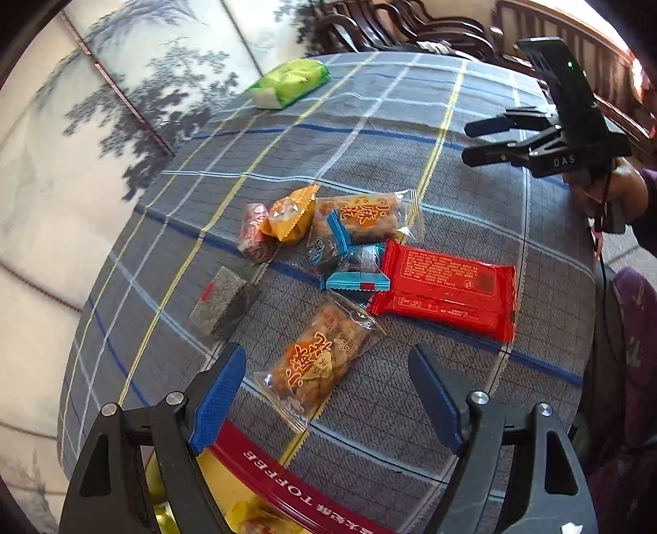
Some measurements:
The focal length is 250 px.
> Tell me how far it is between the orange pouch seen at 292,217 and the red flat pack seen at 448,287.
0.132 m.
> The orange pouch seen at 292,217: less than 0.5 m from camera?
Yes.
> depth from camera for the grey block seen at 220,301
0.200 m.
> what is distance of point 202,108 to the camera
0.560 m.
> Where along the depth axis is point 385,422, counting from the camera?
0.152 m.
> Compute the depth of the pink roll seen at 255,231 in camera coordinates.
0.215 m.
